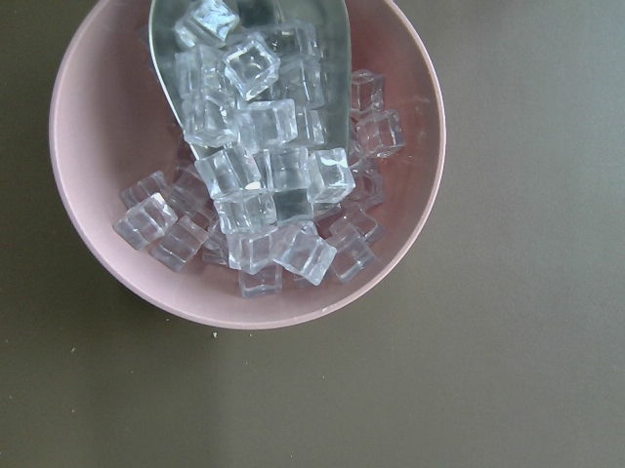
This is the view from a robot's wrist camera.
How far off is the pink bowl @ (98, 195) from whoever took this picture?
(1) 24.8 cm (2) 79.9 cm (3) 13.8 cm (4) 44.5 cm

1

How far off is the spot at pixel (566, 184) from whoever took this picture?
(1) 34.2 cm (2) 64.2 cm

1

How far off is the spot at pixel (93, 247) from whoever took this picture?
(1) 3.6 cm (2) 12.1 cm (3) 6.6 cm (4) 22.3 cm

4

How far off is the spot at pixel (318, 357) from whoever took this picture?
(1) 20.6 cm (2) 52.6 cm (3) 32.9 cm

3

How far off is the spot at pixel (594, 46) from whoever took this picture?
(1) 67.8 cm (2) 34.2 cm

2

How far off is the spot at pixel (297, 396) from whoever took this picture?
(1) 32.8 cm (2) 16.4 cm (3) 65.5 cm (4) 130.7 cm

1

